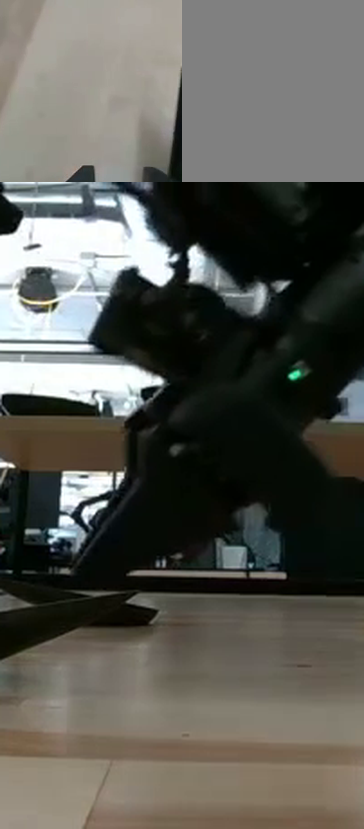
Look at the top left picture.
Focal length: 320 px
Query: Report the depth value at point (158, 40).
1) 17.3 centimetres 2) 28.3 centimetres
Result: 1)
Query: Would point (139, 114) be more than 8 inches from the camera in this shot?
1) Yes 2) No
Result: 2)
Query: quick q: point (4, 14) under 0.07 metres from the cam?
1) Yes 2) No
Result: 2)
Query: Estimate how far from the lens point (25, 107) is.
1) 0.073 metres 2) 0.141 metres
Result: 2)
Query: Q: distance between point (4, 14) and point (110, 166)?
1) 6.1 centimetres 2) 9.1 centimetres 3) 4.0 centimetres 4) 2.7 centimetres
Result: 2)
